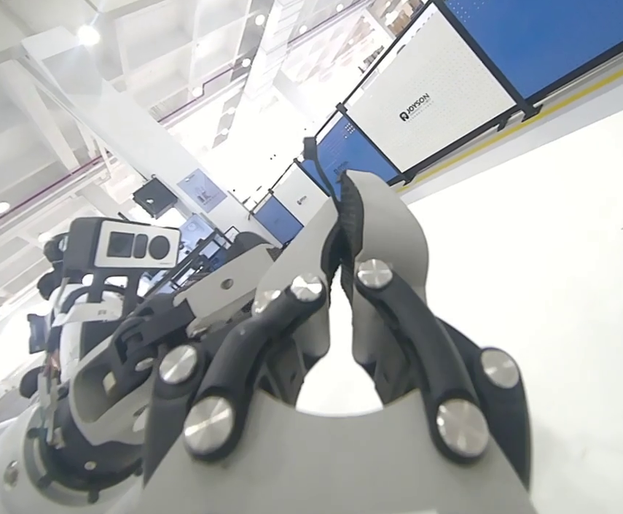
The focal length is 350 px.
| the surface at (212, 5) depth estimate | 5.642 m |
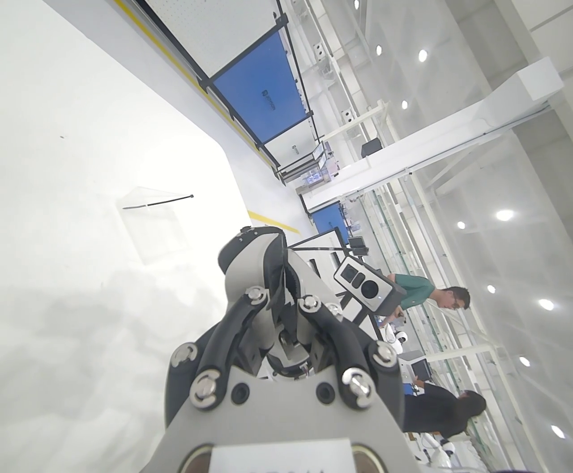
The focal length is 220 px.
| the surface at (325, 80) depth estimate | 4.670 m |
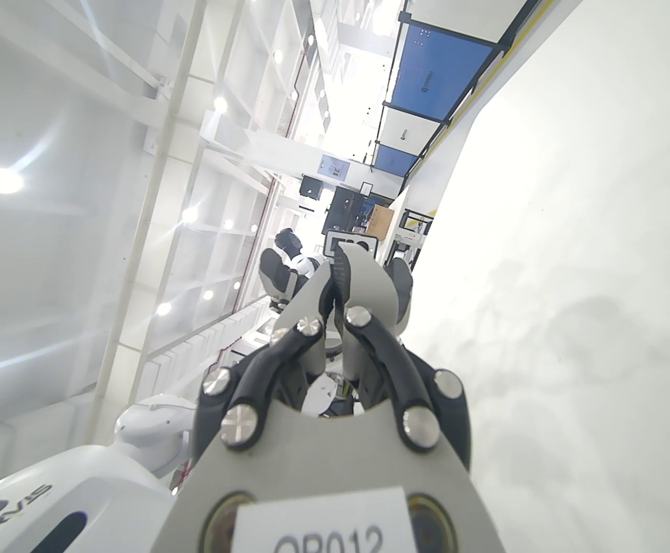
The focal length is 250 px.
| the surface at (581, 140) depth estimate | 0.233 m |
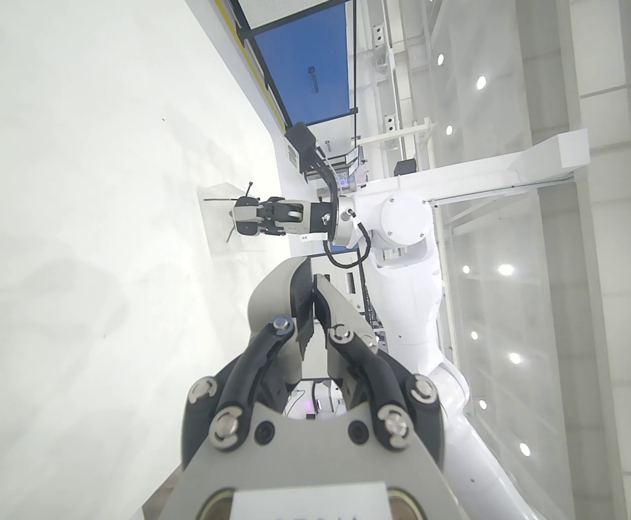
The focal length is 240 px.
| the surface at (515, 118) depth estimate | 2.941 m |
